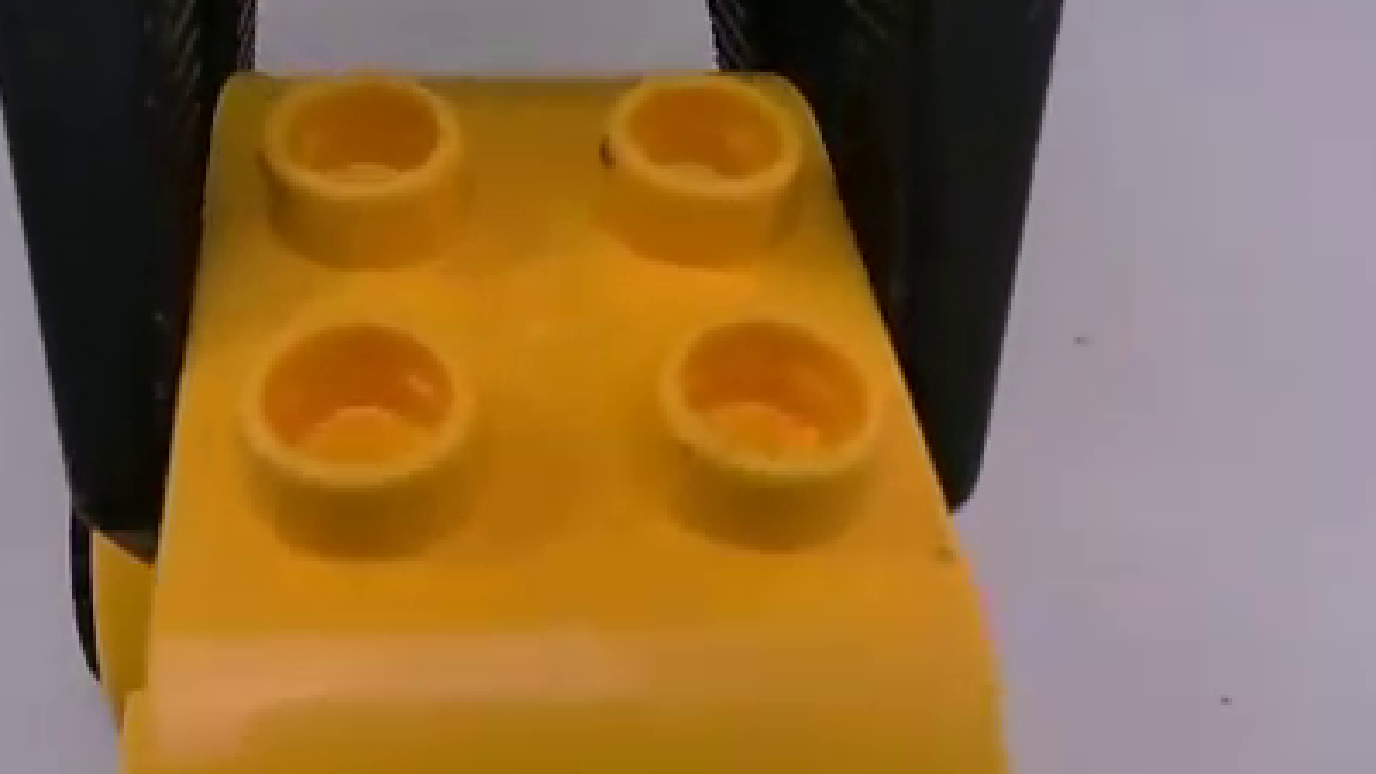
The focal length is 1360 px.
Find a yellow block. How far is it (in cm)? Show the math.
Location: (565, 744)
Endpoints: (147, 655), (975, 609)
Apparent size = √((975 − 147)² + (655 − 609)²) = 829 px
Physical size ≈ 3.3 cm
Depth = focal length × physical size ÷ apparent size = 1360 × 3.3 ÷ 829 = 5.4 cm
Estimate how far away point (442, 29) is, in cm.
17.8
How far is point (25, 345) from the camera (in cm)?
14.2
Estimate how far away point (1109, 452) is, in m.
0.139
